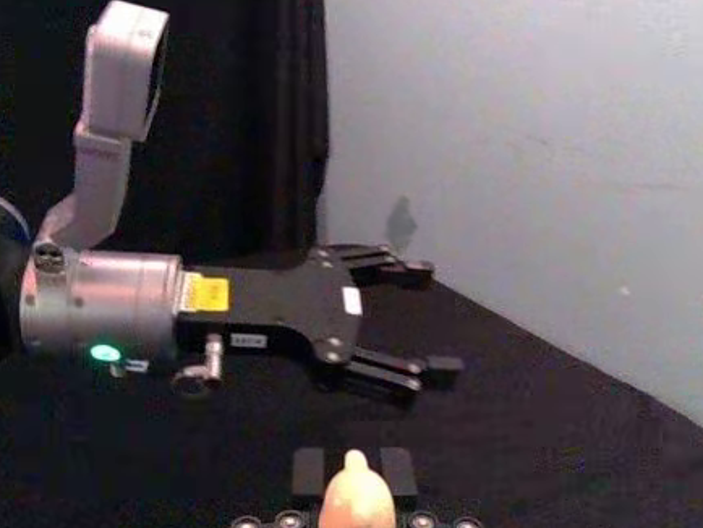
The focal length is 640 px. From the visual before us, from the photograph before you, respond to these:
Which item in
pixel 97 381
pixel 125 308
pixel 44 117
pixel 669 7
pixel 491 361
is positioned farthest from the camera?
pixel 44 117

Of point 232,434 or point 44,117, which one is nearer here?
point 232,434

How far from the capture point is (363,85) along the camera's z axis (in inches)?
33.42

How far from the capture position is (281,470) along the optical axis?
0.417 metres

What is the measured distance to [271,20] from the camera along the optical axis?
0.896m

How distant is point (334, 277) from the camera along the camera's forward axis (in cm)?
36.0

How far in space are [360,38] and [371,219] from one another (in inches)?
9.47

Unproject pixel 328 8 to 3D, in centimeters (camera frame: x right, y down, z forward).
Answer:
(-3.4, -36.1, 90.1)

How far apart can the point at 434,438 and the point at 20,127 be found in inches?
26.38

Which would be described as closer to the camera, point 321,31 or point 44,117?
point 44,117

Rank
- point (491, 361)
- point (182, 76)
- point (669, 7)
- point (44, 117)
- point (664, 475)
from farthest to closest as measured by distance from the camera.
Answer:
point (182, 76)
point (44, 117)
point (491, 361)
point (669, 7)
point (664, 475)

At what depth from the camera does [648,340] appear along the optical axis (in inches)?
20.84

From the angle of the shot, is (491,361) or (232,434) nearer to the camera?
(232,434)

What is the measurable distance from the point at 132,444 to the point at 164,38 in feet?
0.956

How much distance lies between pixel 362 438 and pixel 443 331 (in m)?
0.203

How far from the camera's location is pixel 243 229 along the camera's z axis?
98.9 cm

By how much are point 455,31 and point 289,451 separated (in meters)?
0.468

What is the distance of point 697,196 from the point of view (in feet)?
1.557

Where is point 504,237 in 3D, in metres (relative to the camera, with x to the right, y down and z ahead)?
(0.155, -0.027, 0.658)

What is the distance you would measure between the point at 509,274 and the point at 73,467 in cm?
44.5

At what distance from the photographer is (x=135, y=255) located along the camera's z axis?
1.085ft

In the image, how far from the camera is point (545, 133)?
0.591 meters

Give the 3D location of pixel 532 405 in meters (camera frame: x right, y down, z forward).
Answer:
(0.142, 0.112, 0.510)
